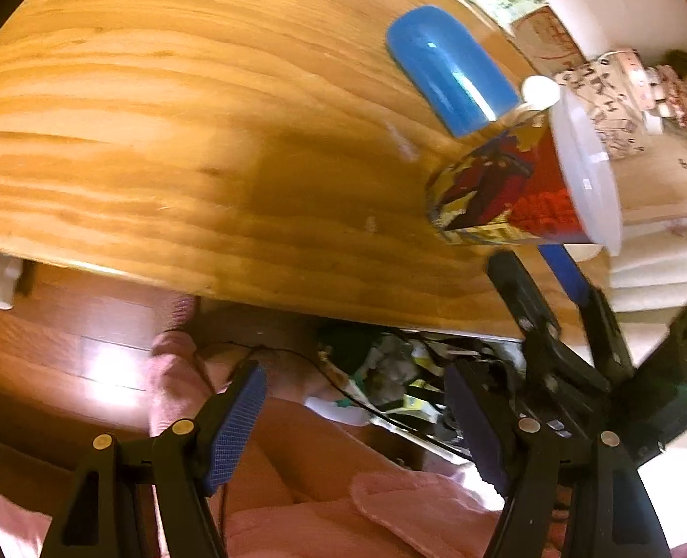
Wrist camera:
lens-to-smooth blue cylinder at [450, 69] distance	16.2 cm
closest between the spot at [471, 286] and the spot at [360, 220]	The spot at [360, 220]
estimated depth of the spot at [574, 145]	8.6 cm
